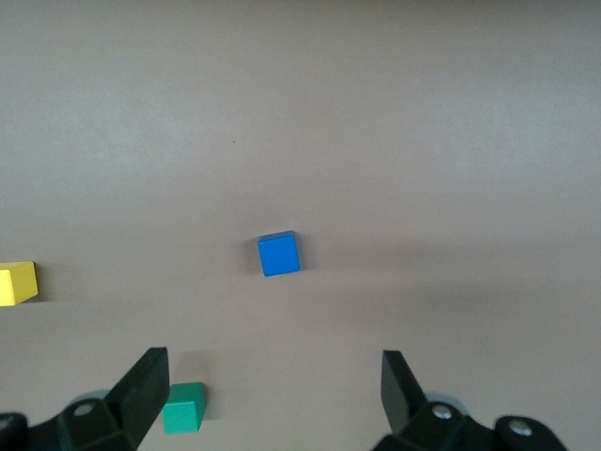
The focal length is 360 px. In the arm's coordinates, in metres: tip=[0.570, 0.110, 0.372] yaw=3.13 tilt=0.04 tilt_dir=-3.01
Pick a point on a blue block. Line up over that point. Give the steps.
Blue block: pixel (278, 253)
Where the gripper would land: (282, 244)
Error right in the picture ~ -0.006 m
Error up in the picture ~ -0.011 m
Picture right, in the arm's axes = (cos(yaw), sin(yaw)) = (cos(3.13), sin(3.13)) = (-1.000, 0.012)
Picture up, in the arm's axes = (-sin(yaw), cos(yaw)) = (-0.012, -1.000)
Move = error right * picture right + error up * picture up = -0.006 * (-1.000, 0.012) + (-0.011) * (-0.012, -1.000) = (0.006, 0.011) m
New position = tip + move = (0.570, 0.110) + (0.006, 0.011) = (0.576, 0.121) m
Length of the move = sqrt(0.006**2 + 0.011**2) = 0.013 m
Lined up before the move (within 0.02 m)? 0.013 < 0.02, so yes
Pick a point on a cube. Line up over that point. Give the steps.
Cube: pixel (184, 408)
Where the gripper would land: (282, 244)
Error right in the picture ~ -0.146 m
Error up in the picture ~ -0.236 m
Picture right, in the arm's axes = (cos(yaw), sin(yaw)) = (cos(3.13), sin(3.13)) = (-1.000, 0.012)
Picture up, in the arm's axes = (-sin(yaw), cos(yaw)) = (-0.012, -1.000)
Move = error right * picture right + error up * picture up = -0.146 * (-1.000, 0.012) + (-0.236) * (-0.012, -1.000) = (0.149, 0.234) m
New position = tip + move = (0.570, 0.110) + (0.149, 0.234) = (0.719, 0.344) m
Length of the move = sqrt(0.149**2 + 0.234**2) = 0.277 m
Lined up before the move (within 0.02 m)? 0.277 >= 0.02, so no
